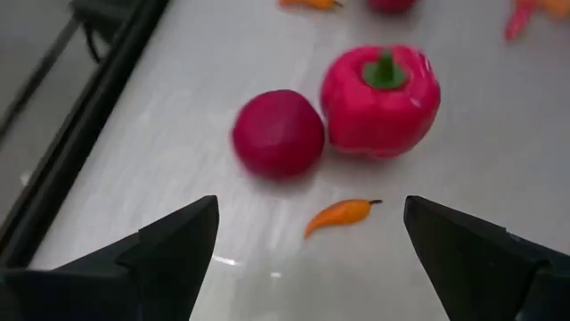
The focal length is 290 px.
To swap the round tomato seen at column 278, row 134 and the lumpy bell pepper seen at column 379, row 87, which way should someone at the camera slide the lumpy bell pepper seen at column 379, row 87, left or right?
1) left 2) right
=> 1
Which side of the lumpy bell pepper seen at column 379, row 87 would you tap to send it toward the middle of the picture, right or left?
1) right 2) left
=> 1
